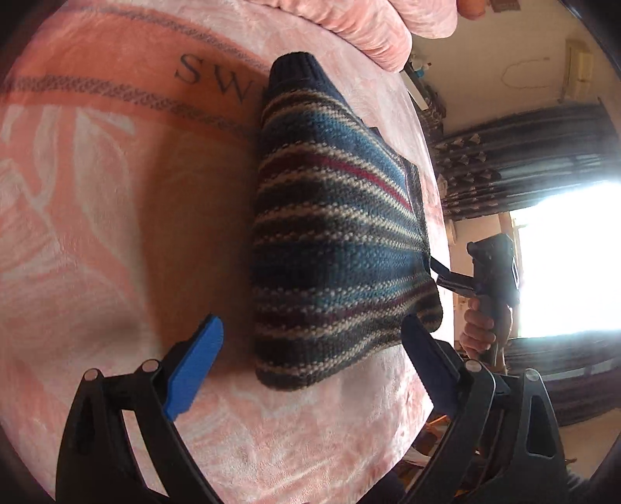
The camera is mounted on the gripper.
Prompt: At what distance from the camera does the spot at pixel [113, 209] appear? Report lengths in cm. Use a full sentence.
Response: In camera coordinates, the spot at pixel [113, 209] has a depth of 8.8 cm.

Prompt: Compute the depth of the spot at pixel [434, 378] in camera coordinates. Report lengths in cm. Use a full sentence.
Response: The spot at pixel [434, 378] sits 7.6 cm from the camera.

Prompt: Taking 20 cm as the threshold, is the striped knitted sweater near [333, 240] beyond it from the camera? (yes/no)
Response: No.

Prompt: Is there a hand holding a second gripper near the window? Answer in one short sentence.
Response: Yes, a hand is holding another gripper in front of the window.

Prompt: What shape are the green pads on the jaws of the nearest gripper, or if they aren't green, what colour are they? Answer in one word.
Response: Blue

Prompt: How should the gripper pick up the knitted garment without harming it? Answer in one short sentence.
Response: Pinch a folded edge gently and lift slowly so the knit doesn't snag or stretch.

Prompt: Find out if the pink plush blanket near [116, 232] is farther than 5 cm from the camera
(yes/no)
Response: Yes.

